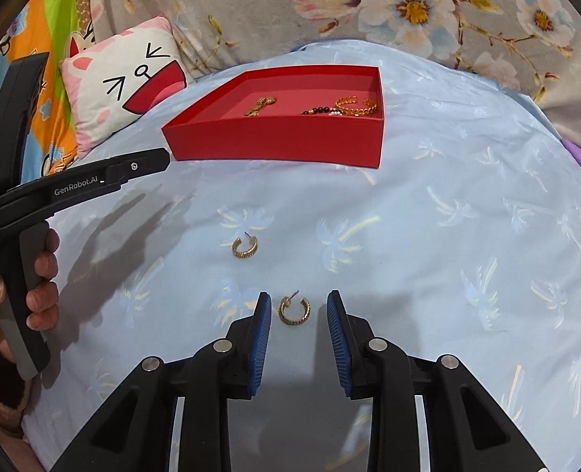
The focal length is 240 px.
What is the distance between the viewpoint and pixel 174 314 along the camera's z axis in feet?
0.46

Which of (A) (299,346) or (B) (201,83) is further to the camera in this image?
(B) (201,83)

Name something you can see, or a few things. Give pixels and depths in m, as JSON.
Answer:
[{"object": "red tray", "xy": [273, 142], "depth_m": 0.216}]

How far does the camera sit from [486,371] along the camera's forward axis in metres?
0.09

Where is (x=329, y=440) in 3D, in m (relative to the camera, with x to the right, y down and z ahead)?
(0.018, 0.098, 0.084)

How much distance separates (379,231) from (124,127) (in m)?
0.64

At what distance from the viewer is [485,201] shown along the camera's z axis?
16.4 centimetres

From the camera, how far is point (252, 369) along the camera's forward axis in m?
0.07

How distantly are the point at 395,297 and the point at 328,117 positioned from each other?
0.481ft

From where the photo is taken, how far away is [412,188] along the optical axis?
0.18 metres

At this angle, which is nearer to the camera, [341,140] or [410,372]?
[410,372]

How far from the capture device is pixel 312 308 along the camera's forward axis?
0.13 metres

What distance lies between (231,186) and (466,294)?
0.21 metres

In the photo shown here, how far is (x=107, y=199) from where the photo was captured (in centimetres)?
25.1

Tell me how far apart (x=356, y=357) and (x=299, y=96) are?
1.283ft

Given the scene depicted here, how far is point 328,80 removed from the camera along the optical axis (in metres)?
0.35

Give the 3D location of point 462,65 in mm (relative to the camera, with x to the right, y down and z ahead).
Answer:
(377, -385, 328)

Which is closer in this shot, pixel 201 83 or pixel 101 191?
pixel 101 191
